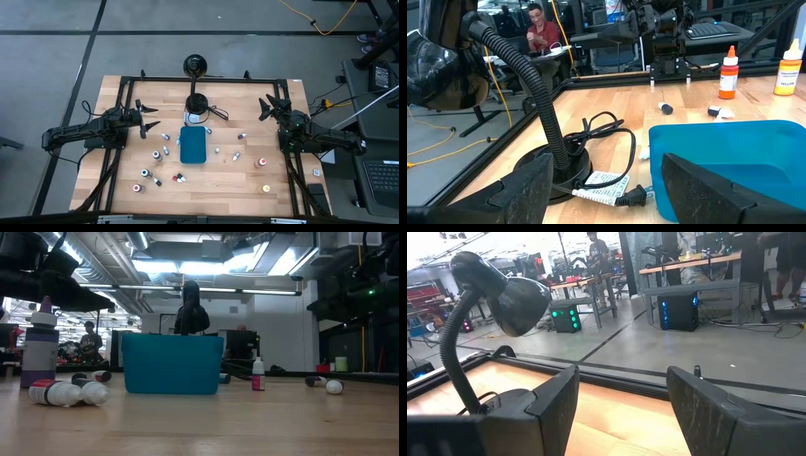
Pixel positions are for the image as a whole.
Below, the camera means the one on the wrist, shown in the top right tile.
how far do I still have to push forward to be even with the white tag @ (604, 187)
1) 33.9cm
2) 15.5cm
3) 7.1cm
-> 2
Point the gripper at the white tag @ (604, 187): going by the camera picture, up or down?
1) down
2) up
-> 1
